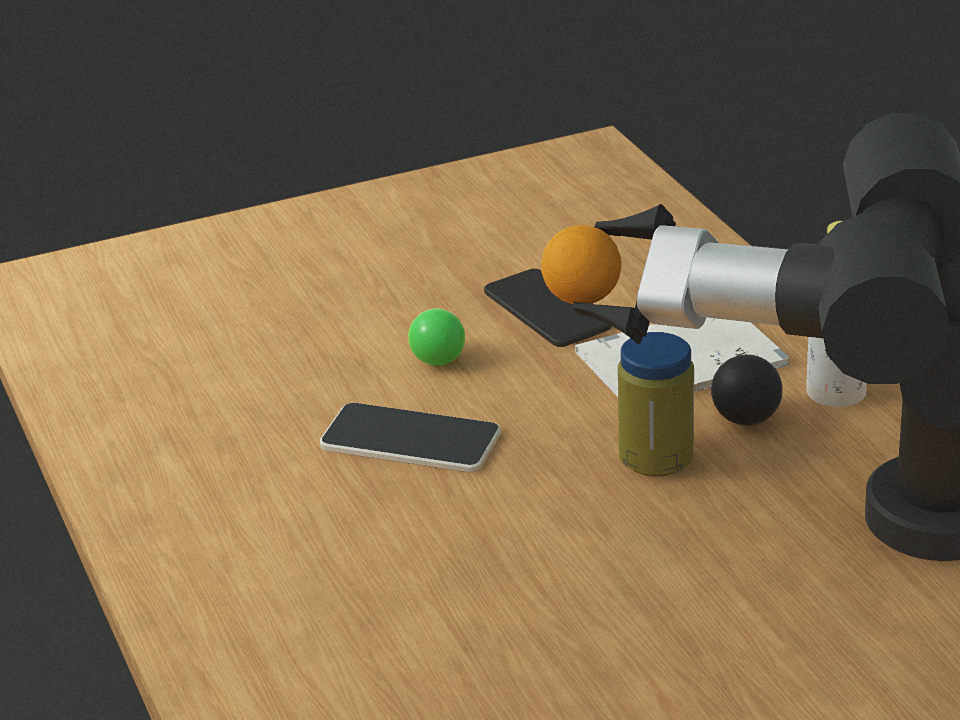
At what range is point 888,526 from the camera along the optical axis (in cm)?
183.0

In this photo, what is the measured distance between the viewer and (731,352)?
2.112 metres

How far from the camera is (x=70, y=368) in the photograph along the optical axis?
7.089ft

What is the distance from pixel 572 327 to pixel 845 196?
71.64 inches

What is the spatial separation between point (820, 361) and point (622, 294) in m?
0.287

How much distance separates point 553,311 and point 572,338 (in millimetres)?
56

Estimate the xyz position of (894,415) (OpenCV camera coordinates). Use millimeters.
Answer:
(390, 52, 2020)

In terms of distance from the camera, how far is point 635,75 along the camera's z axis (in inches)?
172.24

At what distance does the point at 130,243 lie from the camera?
7.826 ft

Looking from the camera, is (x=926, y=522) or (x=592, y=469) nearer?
(x=926, y=522)

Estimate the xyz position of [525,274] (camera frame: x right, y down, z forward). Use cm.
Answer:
(4.8, -9.0, 226.7)

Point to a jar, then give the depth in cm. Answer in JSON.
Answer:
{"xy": [656, 404], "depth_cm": 190.4}

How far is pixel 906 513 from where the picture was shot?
182.6 cm

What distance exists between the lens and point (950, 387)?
5.715ft

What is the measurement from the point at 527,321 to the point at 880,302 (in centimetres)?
65.7

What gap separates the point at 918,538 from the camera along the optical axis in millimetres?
1814

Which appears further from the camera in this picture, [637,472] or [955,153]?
[637,472]

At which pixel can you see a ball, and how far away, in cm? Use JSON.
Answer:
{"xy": [436, 337], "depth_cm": 209.7}
